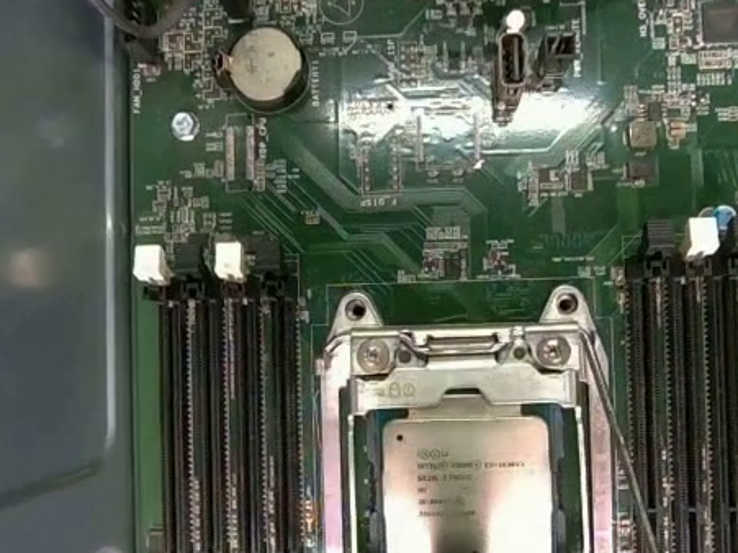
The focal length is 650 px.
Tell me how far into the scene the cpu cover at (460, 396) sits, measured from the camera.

16.3 cm.

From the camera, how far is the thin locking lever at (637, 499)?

16.0 cm.

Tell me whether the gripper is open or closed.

Can't tell; the gripper isn't clearly visible.

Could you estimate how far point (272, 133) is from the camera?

18.3 cm.

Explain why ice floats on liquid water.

Ice floats because water expands as it freezes, making ice less dense than liquid water.

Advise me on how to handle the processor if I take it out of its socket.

Hold it by its edges.

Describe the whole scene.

A green circuit board is seen from above, with a processor seated in a metal socket frame near the bottom. Banks of dark memory slots with white latches stand on both sides of it, and a round silver coin battery sits near the top left. A smooth grey-blue surface runs along the left edge.

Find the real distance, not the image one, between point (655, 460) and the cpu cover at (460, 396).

5.3 cm.

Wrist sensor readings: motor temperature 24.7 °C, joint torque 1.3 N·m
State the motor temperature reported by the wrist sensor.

24.7 °C

